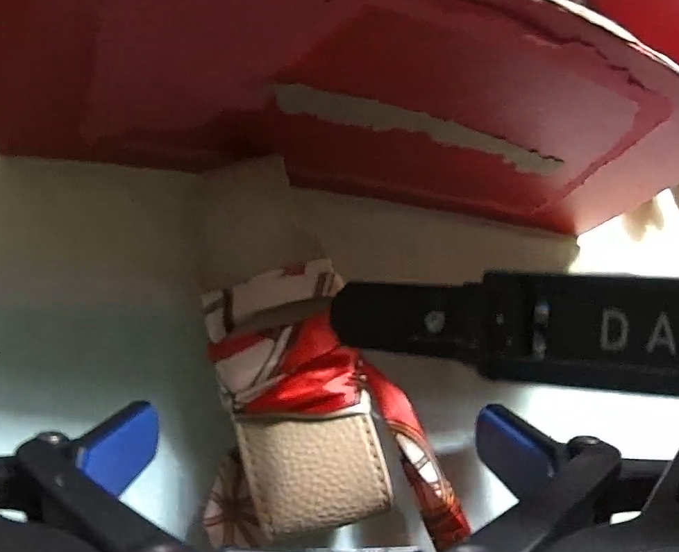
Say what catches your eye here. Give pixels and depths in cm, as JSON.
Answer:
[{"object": "red cardboard box", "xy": [307, 51], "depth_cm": 13.4}, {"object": "red-and-white scarf", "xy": [300, 398], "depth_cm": 15.7}]

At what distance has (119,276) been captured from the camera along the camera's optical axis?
0.585ft

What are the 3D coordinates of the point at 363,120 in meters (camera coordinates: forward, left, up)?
(0.166, -0.008, 0.052)

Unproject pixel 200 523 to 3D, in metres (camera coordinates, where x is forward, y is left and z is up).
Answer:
(0.160, 0.048, -0.086)

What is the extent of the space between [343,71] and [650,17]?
18.6 centimetres

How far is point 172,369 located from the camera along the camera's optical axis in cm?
17.5

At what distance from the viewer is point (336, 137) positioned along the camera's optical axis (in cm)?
17.7

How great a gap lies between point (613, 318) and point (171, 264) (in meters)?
0.156

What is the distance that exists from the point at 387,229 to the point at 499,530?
16.7 cm

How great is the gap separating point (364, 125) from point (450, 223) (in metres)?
0.084

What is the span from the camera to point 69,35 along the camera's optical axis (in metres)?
0.118

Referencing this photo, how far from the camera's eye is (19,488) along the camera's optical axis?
8.1 centimetres

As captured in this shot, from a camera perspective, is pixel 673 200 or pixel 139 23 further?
pixel 673 200

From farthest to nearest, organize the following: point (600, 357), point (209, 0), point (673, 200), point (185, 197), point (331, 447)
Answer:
point (673, 200) → point (185, 197) → point (331, 447) → point (209, 0) → point (600, 357)

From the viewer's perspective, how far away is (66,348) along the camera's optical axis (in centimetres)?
16.3

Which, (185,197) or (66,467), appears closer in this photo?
(66,467)

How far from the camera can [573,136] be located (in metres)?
0.169

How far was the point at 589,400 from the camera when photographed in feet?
0.782
